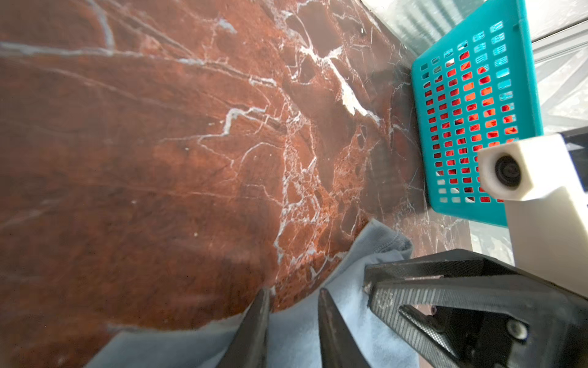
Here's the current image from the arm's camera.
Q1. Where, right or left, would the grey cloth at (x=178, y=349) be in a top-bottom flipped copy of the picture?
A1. Left

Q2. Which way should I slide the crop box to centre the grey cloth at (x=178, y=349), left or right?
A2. Left

